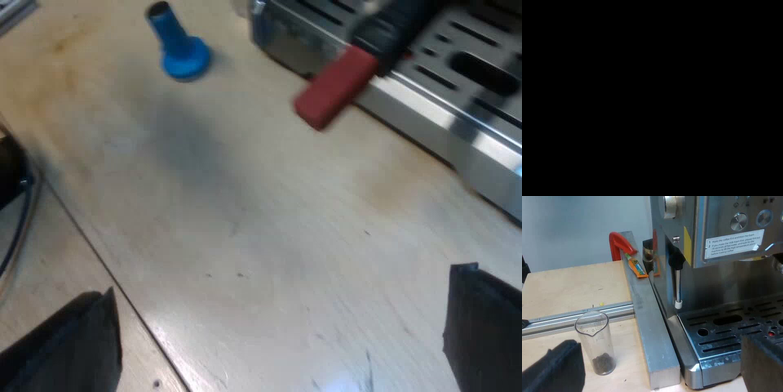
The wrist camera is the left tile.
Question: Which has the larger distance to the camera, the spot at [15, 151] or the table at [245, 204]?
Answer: the spot at [15, 151]

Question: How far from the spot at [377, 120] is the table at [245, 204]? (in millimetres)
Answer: 133 millimetres

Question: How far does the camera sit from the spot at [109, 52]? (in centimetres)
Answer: 55 centimetres

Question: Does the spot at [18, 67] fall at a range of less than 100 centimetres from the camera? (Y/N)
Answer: Y

